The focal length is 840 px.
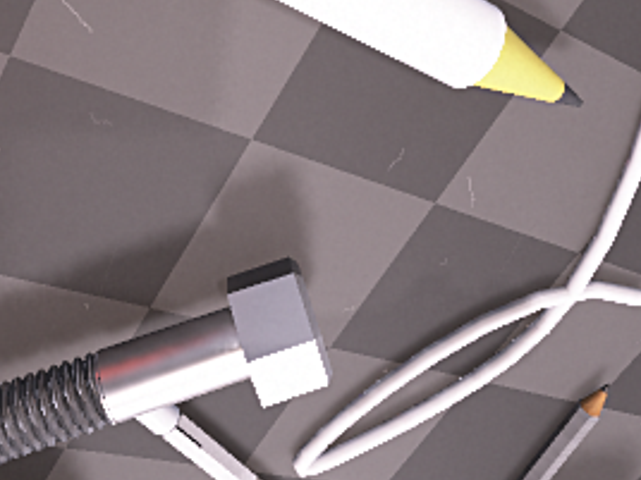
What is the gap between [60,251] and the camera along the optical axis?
0.172 m

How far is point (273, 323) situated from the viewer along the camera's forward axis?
17.2 cm

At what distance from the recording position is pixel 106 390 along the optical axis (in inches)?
6.89

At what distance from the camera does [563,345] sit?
0.236 m

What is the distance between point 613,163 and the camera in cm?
19.5

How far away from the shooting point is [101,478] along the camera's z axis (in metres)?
0.222

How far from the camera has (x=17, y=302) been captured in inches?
7.01
